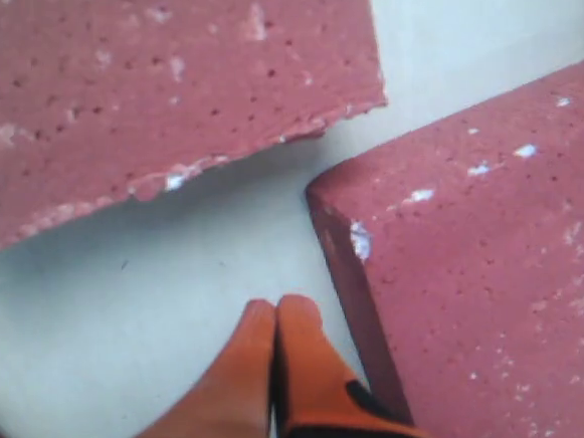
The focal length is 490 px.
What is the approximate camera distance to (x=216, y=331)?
0.179 metres

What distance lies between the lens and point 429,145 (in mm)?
152

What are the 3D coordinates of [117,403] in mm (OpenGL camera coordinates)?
(-62, -66, -179)

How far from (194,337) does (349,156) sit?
3.30 inches

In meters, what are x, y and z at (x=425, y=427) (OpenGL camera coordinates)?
(0.041, -0.065, -0.158)

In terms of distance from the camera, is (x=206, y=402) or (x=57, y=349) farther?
(x=57, y=349)

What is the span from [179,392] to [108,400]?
2.5 cm

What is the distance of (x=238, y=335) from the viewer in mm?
97

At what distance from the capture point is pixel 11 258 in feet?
0.493

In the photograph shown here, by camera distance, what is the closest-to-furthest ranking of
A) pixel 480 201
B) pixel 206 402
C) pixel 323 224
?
pixel 206 402
pixel 480 201
pixel 323 224

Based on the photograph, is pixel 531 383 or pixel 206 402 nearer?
pixel 206 402

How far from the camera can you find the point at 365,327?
16.3cm

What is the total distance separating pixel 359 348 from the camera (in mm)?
188

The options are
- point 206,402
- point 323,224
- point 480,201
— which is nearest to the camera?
point 206,402

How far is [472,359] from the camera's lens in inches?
6.05

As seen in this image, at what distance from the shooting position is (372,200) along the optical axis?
0.436 ft

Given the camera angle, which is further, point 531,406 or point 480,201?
point 531,406

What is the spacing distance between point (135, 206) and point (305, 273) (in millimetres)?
64

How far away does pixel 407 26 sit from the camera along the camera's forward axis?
154 millimetres

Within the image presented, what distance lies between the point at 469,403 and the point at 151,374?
0.107 meters

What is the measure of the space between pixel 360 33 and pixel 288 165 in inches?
2.54

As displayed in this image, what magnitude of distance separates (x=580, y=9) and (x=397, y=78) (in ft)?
0.222

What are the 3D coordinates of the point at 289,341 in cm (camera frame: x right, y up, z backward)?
(0.0, -2.3, -9.5)
